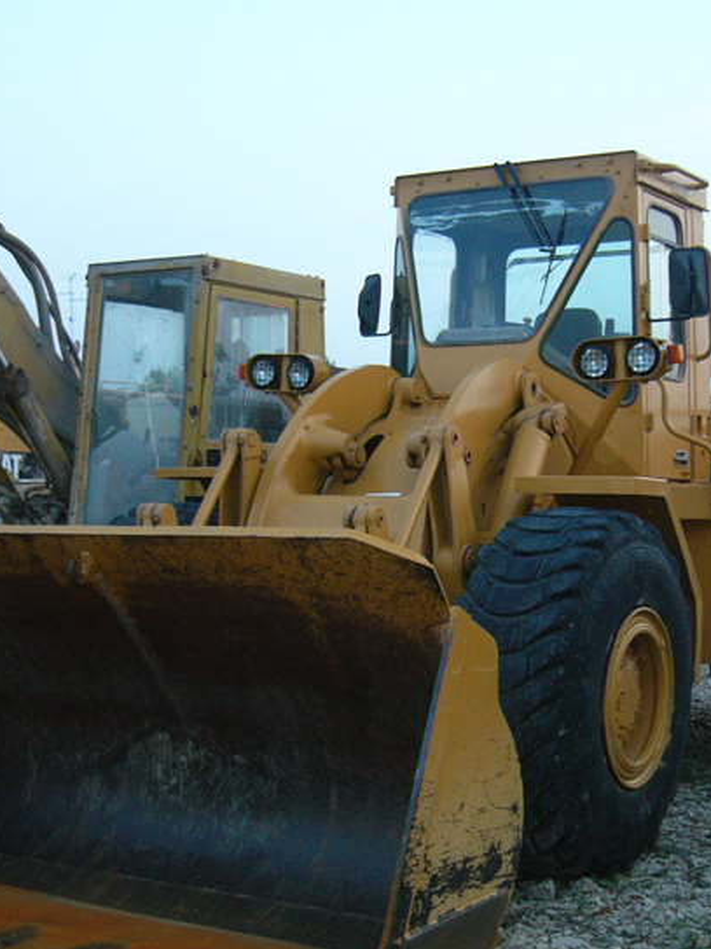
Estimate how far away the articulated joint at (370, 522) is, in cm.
604.5
